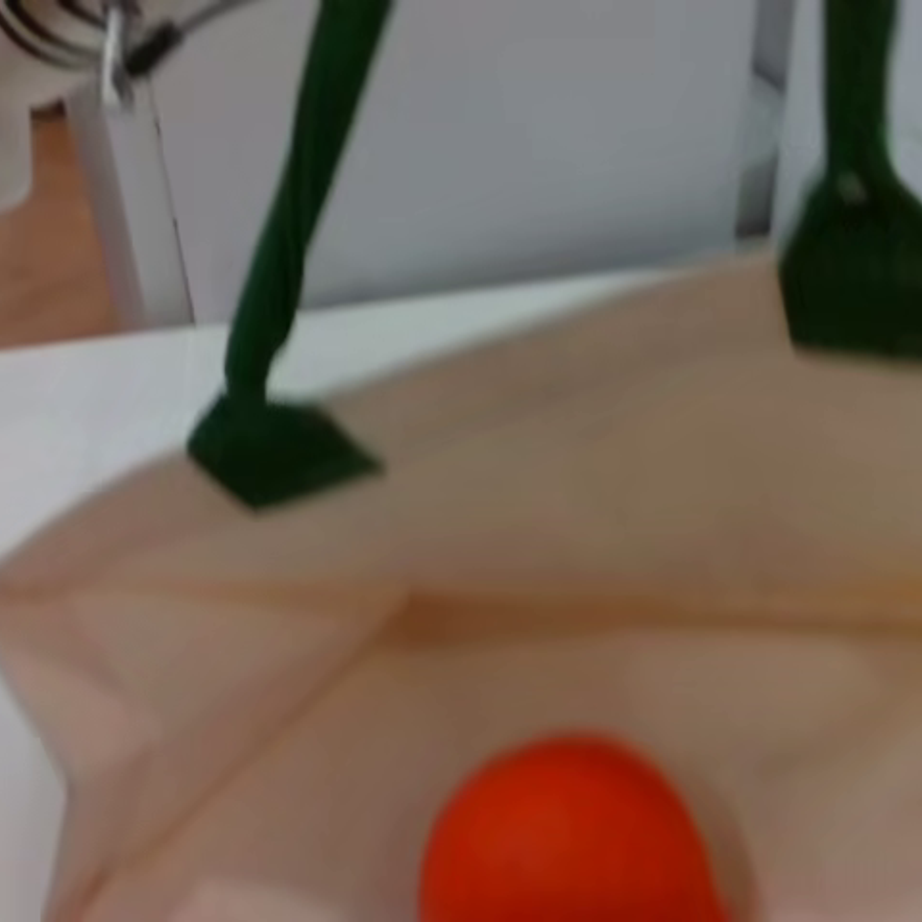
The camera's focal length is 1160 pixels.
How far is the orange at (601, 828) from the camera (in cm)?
33.7
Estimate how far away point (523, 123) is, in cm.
75.1
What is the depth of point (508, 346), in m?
0.276
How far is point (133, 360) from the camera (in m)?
0.734
